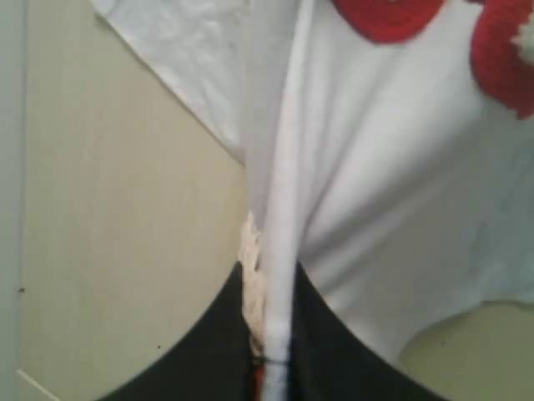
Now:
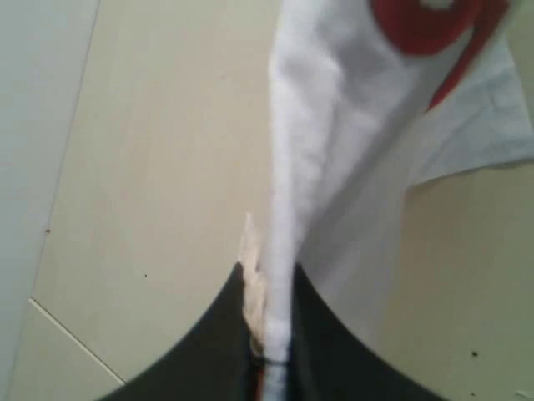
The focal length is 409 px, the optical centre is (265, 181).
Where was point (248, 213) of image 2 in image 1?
hidden
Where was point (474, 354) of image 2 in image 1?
out of view
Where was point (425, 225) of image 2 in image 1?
out of view
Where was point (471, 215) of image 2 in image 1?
out of view
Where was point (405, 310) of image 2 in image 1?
out of view
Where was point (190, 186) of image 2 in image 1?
[197, 231]
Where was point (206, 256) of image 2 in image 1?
hidden
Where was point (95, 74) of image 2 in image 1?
[34, 77]
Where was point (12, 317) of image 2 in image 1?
out of view
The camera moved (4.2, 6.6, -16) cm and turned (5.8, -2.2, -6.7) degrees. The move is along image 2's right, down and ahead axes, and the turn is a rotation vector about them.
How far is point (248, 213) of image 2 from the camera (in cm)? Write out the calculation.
Match in image 1: hidden, so can't triangulate
Estimated depth: about 47.0 cm
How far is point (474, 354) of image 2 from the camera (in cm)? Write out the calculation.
Match in image 1: out of view, so can't triangulate
Estimated depth: about 36.8 cm
